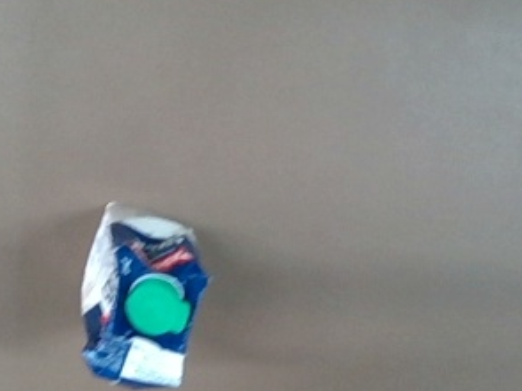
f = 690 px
Prompt: What gripper opening do I need for the green cap at (157, 311)? Round it.
Response: Approx. 4 centimeters.

Prompt: How far does the green cap at (157, 311) lie from the point of view of this shot? Round it.
Response: Approx. 40 centimeters.

